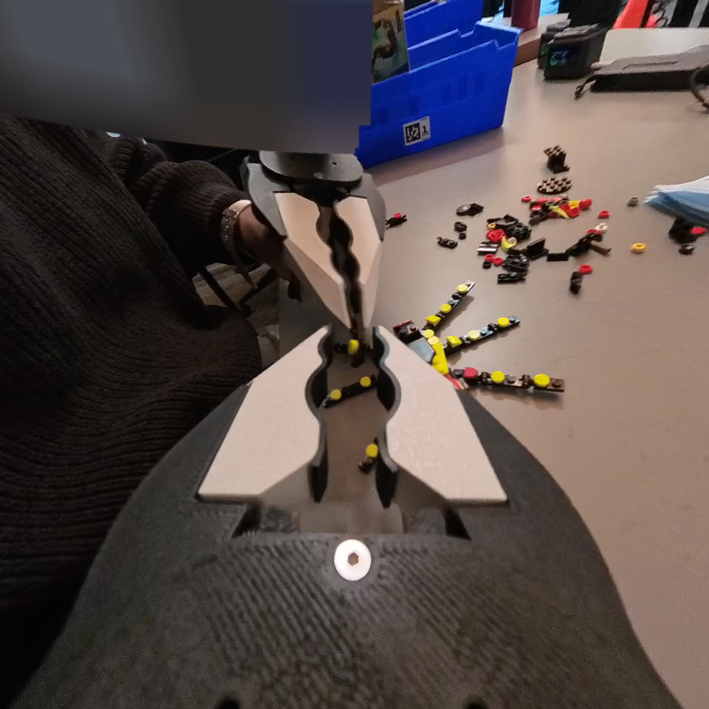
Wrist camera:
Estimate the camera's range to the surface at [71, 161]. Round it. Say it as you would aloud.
twenty centimetres
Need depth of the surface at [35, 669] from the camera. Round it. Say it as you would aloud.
thirteen centimetres
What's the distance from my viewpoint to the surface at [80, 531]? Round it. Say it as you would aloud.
fourteen centimetres
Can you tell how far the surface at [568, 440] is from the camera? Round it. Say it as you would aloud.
seventeen centimetres
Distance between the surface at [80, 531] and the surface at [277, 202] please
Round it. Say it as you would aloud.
twenty centimetres
